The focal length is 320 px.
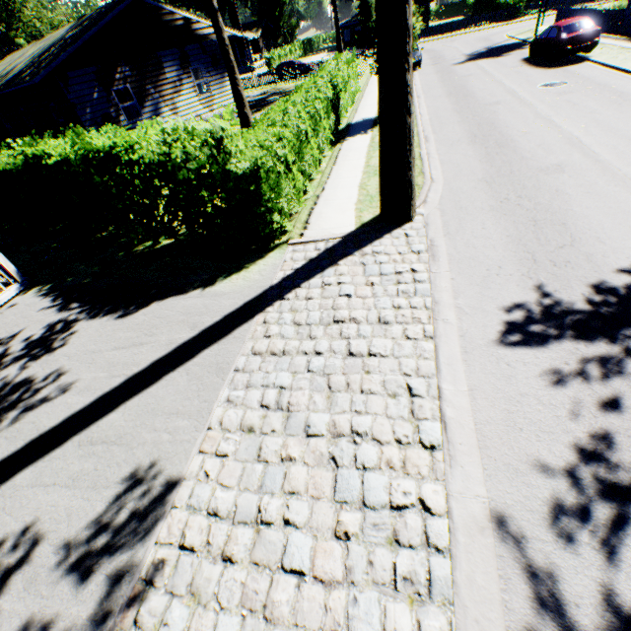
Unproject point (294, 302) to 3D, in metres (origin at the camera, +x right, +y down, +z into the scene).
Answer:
(-0.42, -0.27, 6.32)

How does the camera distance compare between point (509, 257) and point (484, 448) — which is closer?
point (484, 448)

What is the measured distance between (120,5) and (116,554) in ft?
71.4

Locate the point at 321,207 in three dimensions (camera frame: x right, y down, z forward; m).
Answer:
(0.19, -3.15, 9.20)

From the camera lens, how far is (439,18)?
70.7 m

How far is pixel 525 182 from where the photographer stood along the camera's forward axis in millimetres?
8234

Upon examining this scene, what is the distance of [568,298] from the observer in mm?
5117

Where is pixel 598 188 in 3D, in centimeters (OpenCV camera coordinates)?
(664, -297, 739)

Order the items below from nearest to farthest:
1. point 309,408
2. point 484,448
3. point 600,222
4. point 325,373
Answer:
point 484,448 < point 309,408 < point 325,373 < point 600,222

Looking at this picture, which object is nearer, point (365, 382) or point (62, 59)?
point (365, 382)

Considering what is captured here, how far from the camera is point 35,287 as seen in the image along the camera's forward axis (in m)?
9.00

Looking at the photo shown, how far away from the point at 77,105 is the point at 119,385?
1671 cm

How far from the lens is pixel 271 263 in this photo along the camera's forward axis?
7.62 metres

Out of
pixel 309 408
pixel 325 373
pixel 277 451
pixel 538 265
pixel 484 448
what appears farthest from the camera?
pixel 538 265

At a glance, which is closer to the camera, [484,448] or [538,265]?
[484,448]

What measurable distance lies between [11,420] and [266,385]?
14.9 ft

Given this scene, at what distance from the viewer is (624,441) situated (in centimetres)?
349

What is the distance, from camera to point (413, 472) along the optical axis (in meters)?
3.61

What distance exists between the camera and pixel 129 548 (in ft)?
11.9

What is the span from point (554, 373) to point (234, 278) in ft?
20.5

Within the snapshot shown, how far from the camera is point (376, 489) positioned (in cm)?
354

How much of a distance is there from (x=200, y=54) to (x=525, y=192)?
67.2 feet

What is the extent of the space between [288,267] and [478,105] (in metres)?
13.6
